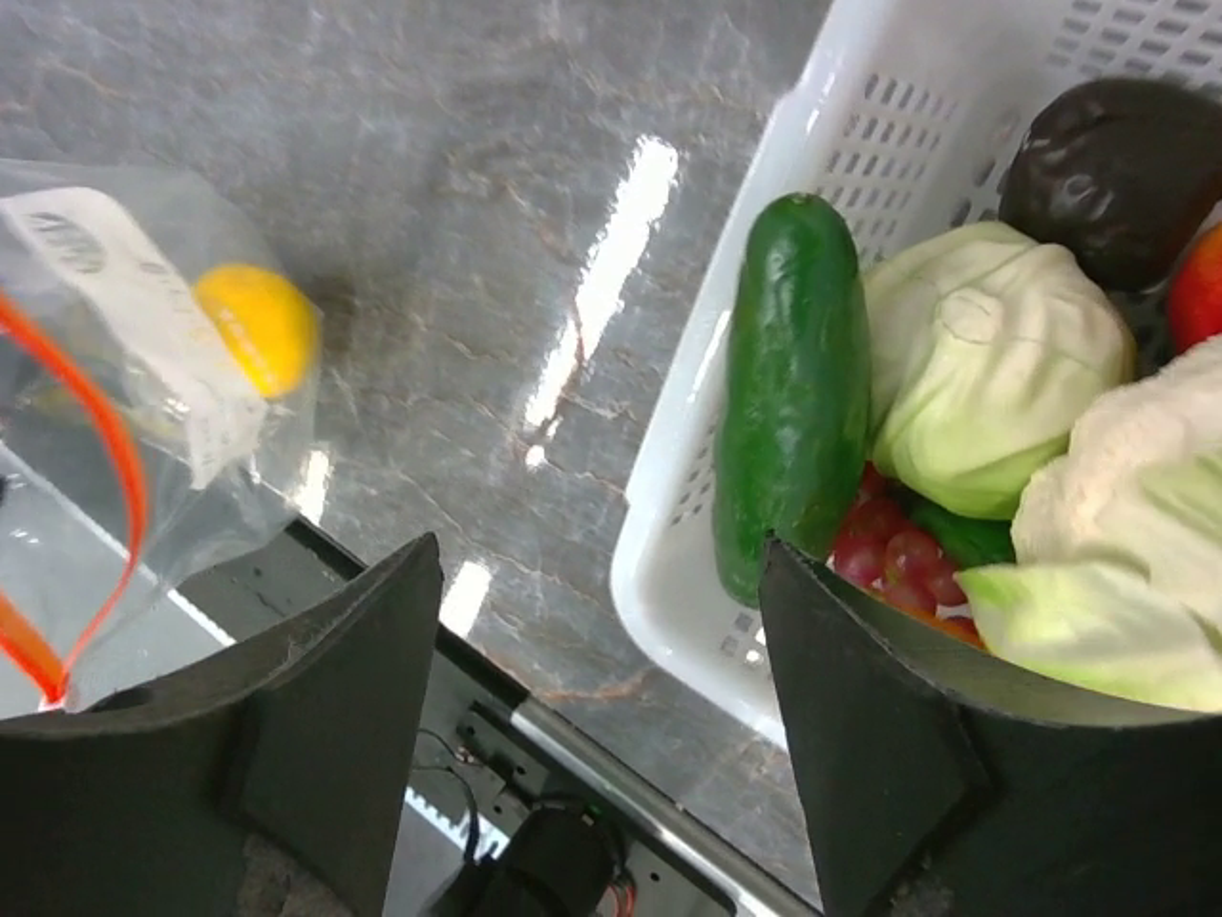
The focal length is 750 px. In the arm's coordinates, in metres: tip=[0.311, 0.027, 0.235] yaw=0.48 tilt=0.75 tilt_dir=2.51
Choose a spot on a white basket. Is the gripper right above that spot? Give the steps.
White basket: pixel (905, 115)
Spot straight below the gripper: (720, 466)
Gap right in the picture: about 0.048 m
Gap up in the picture: about 0.107 m
Picture right, in the arm's axes = (cos(yaw), sin(yaw)) = (cos(0.48), sin(0.48)) = (0.887, 0.462)
Picture up, in the arm's axes = (-sin(yaw), cos(yaw)) = (-0.462, 0.887)
Move = gap right * picture right + gap up * picture up = 0.048 * (0.887, 0.462) + 0.107 * (-0.462, 0.887) = (-0.007, 0.117) m
Target = tip + move = (0.311, 0.027) + (-0.007, 0.117) = (0.304, 0.144) m
Length of the move = sqrt((-0.007)^2 + 0.117^2) = 0.117 m
Lined up (within 0.02 m)? 0.117 >= 0.02, so no
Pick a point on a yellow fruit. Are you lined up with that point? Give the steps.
Yellow fruit: pixel (260, 314)
Spot straight below the gripper: (720, 466)
Gap right in the picture: about -0.259 m
Gap up in the picture: about 0.048 m
Picture right, in the arm's axes = (cos(yaw), sin(yaw)) = (cos(0.48), sin(0.48)) = (0.887, 0.462)
Picture up, in the arm's axes = (-sin(yaw), cos(yaw)) = (-0.462, 0.887)
Move = gap right * picture right + gap up * picture up = -0.259 * (0.887, 0.462) + 0.048 * (-0.462, 0.887) = (-0.252, -0.077) m
Target = tip + move = (0.311, 0.027) + (-0.252, -0.077) = (0.059, -0.050) m
Length of the move = sqrt((-0.252)^2 + (-0.077)^2) = 0.264 m
Lined up (within 0.02 m)? 0.264 >= 0.02, so no
